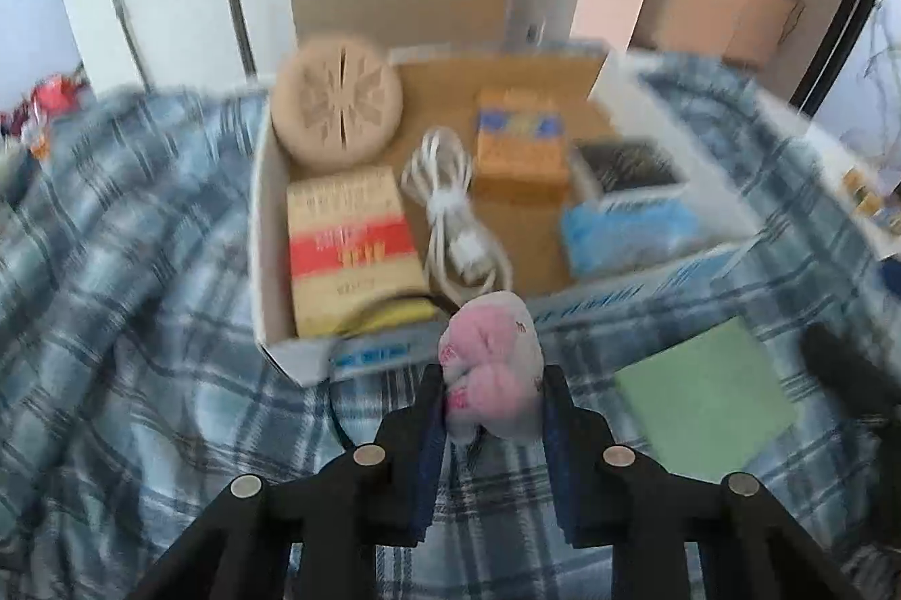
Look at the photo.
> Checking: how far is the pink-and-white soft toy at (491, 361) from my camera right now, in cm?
Close to 10.5 centimeters.
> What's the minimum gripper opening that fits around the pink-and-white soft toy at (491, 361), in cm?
I'd say 2.9 centimeters.
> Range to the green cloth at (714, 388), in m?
Roughly 0.172 meters from the viewpoint.
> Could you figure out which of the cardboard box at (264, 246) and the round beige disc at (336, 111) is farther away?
The round beige disc, it's more distant.
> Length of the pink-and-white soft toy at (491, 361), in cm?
4.1 centimeters, roughly.
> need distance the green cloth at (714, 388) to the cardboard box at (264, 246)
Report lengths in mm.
Around 210 millimeters.
